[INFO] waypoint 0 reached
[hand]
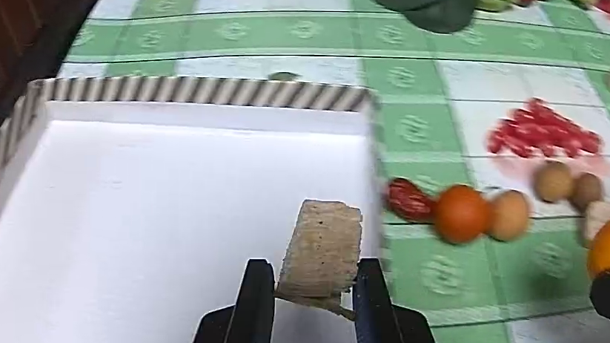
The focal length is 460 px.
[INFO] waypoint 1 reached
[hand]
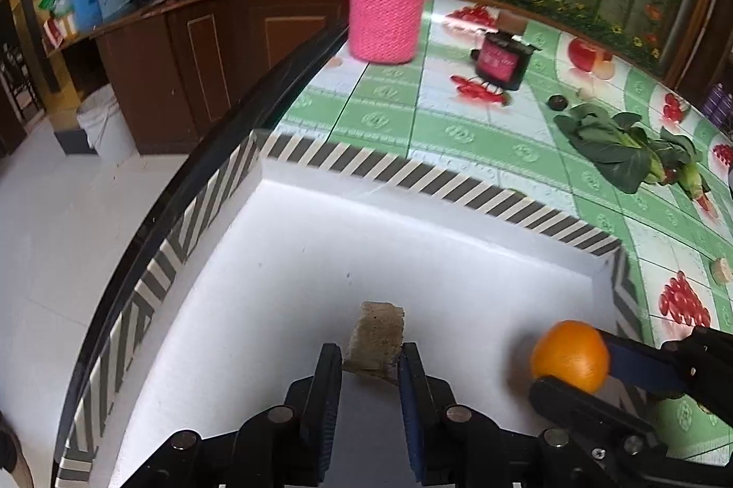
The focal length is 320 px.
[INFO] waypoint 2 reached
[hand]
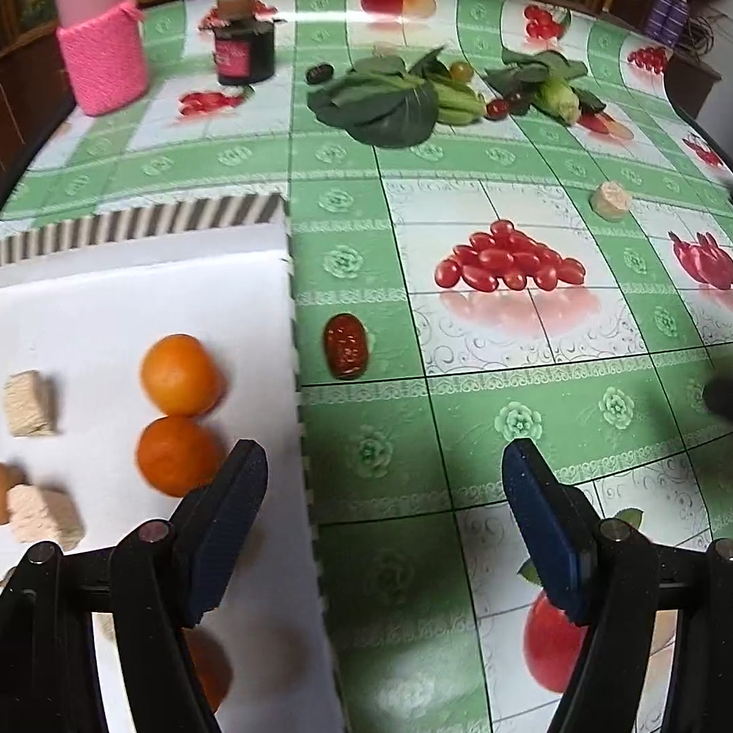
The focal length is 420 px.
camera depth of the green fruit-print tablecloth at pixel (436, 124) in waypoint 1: 240 mm.
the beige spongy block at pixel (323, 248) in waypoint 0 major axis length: 28 mm.
